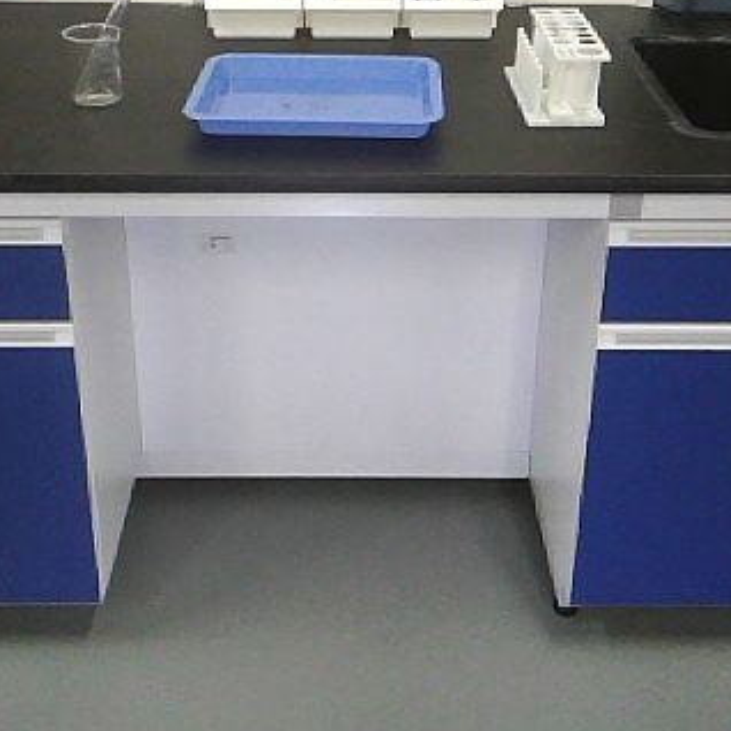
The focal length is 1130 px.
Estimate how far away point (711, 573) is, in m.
1.61
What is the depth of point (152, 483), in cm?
196.9
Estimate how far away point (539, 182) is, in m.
1.32
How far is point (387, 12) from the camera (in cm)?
177.4
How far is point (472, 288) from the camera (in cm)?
179.2
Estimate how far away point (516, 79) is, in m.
1.55
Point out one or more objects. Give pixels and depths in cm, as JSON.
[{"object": "white test tube rack", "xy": [555, 77], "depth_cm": 147.3}, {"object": "clear glass beaker", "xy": [95, 58], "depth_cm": 149.7}, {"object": "blue plastic tray", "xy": [290, 88], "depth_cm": 162.4}]
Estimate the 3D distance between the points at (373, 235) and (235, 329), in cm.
28.0
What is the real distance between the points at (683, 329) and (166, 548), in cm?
93.6
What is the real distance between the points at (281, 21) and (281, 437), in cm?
69.8
